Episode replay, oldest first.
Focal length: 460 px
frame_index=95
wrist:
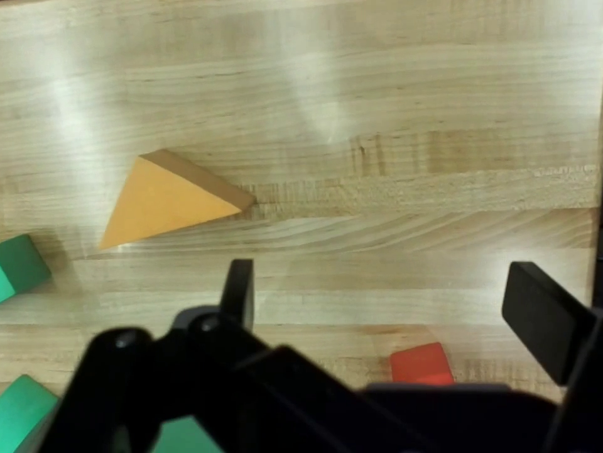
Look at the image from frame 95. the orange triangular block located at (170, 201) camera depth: 28.3 centimetres
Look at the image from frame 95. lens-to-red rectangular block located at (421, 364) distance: 30.9 centimetres
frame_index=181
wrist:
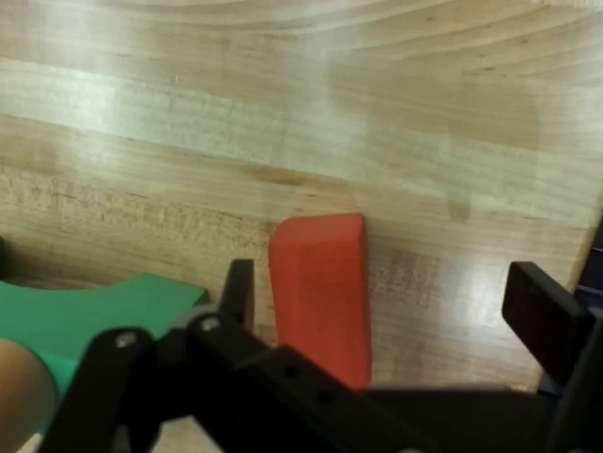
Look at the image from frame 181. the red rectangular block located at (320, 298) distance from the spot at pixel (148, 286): 9.3 centimetres
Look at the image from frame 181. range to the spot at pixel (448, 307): 21.7 centimetres
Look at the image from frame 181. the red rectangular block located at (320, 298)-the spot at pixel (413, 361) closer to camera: the red rectangular block located at (320, 298)
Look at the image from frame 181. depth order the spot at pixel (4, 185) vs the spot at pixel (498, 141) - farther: the spot at pixel (4, 185)
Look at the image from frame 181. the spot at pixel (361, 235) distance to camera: 18.6 centimetres
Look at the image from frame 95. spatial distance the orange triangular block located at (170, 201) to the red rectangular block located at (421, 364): 19.5 centimetres
